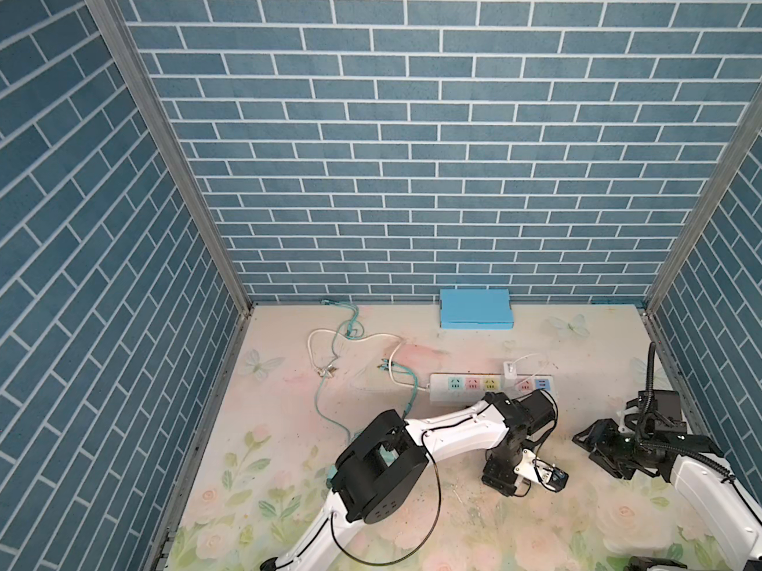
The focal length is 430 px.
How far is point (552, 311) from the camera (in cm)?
125.6
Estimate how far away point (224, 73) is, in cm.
81.6
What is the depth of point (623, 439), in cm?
74.8
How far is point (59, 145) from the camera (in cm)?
65.1
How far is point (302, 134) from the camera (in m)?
0.906
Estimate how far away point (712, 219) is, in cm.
102.4
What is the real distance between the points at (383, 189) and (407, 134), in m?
0.144
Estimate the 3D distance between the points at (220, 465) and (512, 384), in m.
0.675
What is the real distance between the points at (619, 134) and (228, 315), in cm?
108.4
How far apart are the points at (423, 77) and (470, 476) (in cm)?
80.6
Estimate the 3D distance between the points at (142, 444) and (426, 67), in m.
0.907
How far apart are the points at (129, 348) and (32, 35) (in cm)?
48.8
